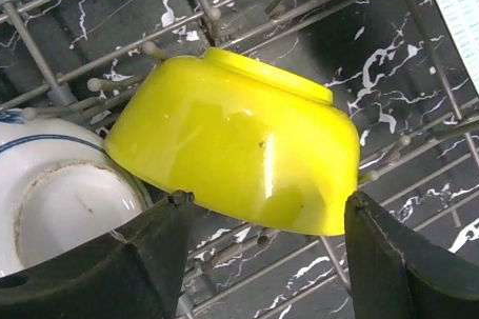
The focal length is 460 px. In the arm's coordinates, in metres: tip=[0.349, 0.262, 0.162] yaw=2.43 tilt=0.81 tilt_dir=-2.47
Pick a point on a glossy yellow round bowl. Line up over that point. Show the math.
Glossy yellow round bowl: pixel (231, 131)
Where the gripper would land: (262, 196)
Error right in the picture ≈ -0.009 m
Error up in the picture ≈ 0.023 m
Picture right, in the arm's axes = (cos(yaw), sin(yaw)) = (cos(2.43), sin(2.43)) = (-0.757, 0.653)
Picture up, in the arm's axes = (-sin(yaw), cos(yaw)) = (-0.653, -0.757)
Move = error right · picture right + error up · picture up = -0.009 · (-0.757, 0.653) + 0.023 · (-0.653, -0.757) = (-0.008, -0.023) m
New position = tip + move = (0.349, 0.262) + (-0.008, -0.023) = (0.341, 0.239) m
Distance to move = √((-0.008)² + (-0.023)²) = 0.024 m
Lined up before the move (within 0.02 m)? 0.024 ≥ 0.02, so no
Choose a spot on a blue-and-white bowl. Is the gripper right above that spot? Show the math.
Blue-and-white bowl: pixel (23, 192)
Where the gripper would land: (262, 196)
Error right in the picture ≈ -0.075 m
Error up in the picture ≈ 0.006 m
Picture right, in the arm's axes = (cos(yaw), sin(yaw)) = (cos(2.43), sin(2.43)) = (-0.757, 0.653)
Picture up, in the arm's axes = (-sin(yaw), cos(yaw)) = (-0.653, -0.757)
Move = error right · picture right + error up · picture up = -0.075 · (-0.757, 0.653) + 0.006 · (-0.653, -0.757) = (0.053, -0.054) m
New position = tip + move = (0.349, 0.262) + (0.053, -0.054) = (0.402, 0.208) m
Distance to move = √(0.053² + (-0.054)²) = 0.076 m
Lined up (within 0.02 m)? 0.076 ≥ 0.02, so no
